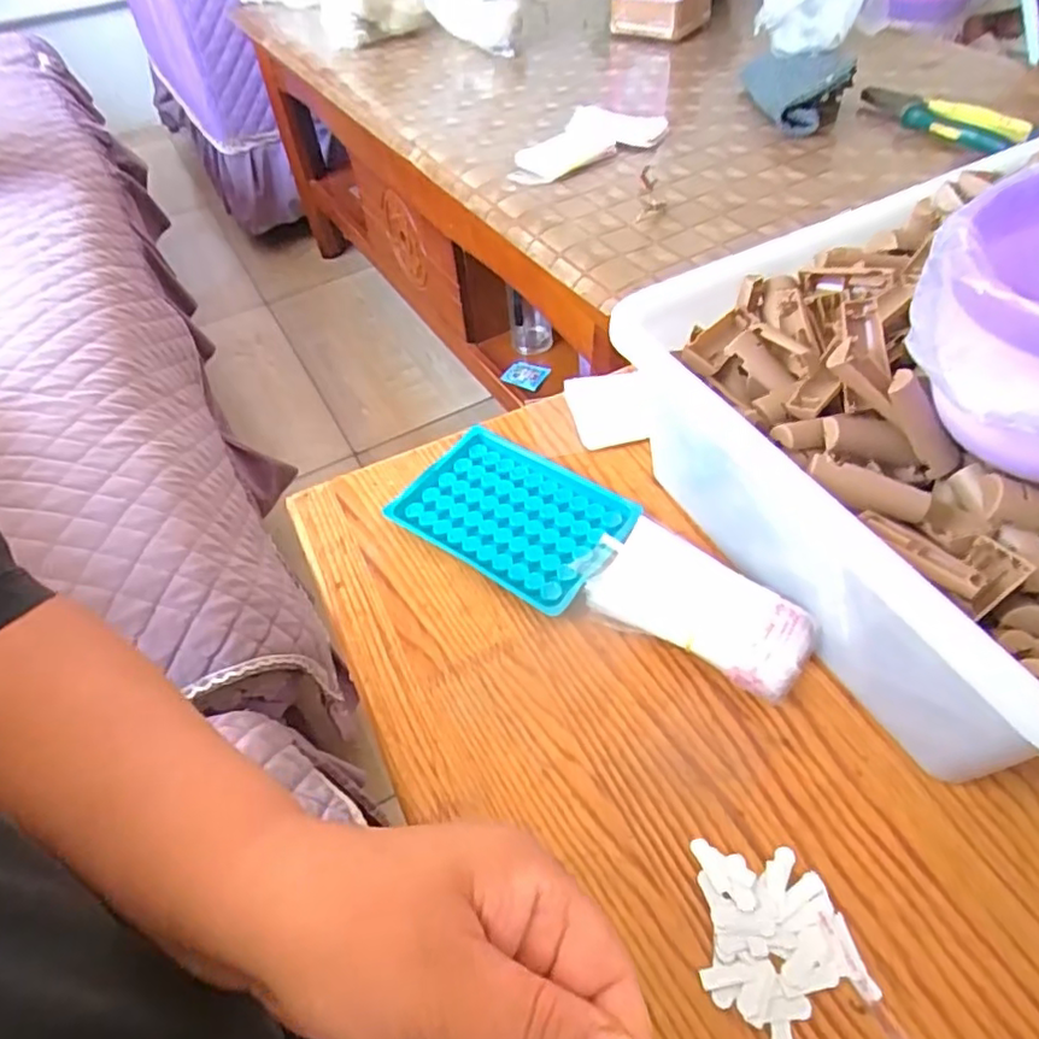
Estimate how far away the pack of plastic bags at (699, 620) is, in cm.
36.0
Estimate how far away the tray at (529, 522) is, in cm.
41.9
